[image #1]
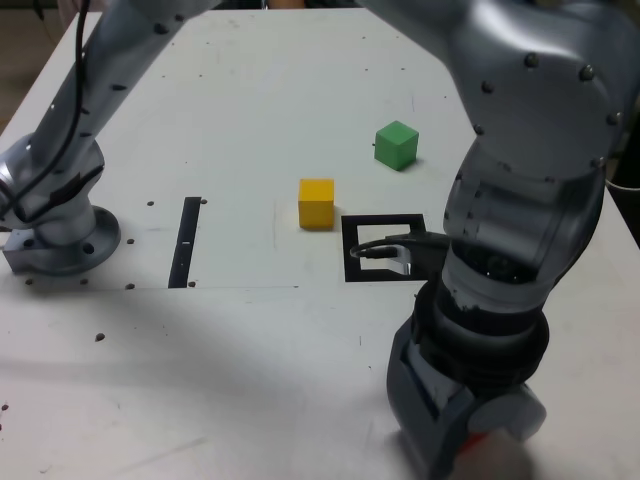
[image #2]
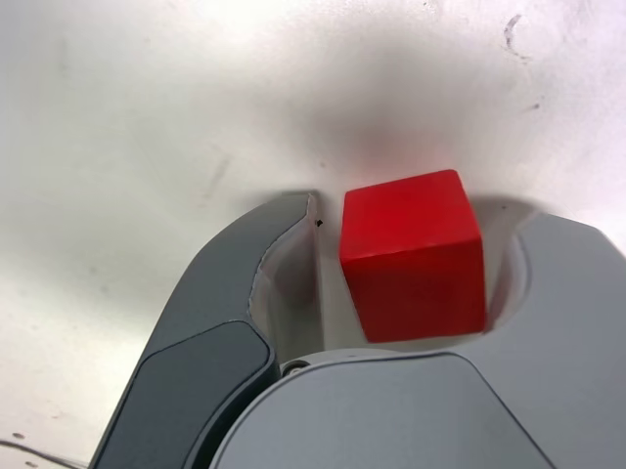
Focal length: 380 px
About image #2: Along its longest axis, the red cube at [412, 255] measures 0.054 m.
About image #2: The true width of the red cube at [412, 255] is 0.038 m.
